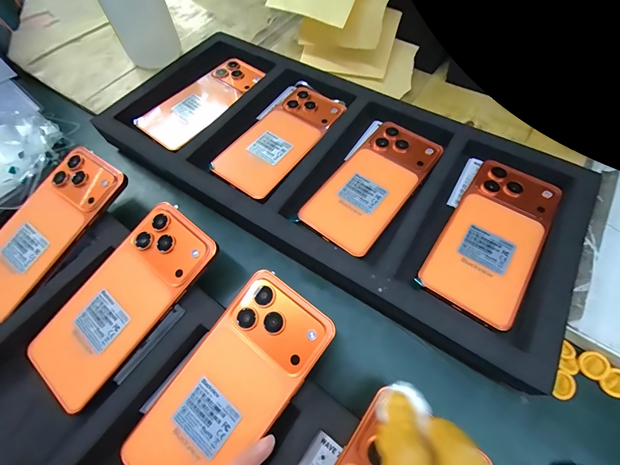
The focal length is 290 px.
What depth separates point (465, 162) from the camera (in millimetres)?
307

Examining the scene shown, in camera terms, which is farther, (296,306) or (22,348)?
(22,348)

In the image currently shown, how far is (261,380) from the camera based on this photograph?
19.9cm

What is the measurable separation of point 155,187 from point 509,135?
427mm

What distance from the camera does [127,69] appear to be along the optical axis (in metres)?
0.459

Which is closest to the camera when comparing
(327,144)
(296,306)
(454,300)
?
(296,306)

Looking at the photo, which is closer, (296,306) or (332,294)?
(296,306)

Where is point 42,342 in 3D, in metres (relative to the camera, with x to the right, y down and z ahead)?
(-0.220, 0.091, 0.236)

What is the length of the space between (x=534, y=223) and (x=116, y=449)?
0.376 metres

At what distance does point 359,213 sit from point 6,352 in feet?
1.030

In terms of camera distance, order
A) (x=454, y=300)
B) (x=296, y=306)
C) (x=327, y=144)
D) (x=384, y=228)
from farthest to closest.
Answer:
1. (x=327, y=144)
2. (x=384, y=228)
3. (x=454, y=300)
4. (x=296, y=306)

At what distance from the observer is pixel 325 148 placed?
294mm

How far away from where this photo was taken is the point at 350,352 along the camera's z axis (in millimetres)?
243

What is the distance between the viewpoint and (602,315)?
233 millimetres

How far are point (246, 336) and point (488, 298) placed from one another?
19.0 cm

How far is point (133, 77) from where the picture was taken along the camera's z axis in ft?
1.591

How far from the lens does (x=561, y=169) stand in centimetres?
27.6

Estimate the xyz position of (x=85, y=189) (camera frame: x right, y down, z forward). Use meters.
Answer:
(-0.232, -0.044, 0.295)

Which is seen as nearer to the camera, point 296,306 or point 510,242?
point 296,306

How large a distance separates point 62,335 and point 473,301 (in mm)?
337

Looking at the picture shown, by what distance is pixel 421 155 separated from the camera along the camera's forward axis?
301 millimetres

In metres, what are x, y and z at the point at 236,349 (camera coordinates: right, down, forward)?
(-0.053, 0.084, 0.206)

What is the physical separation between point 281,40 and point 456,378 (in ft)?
1.621
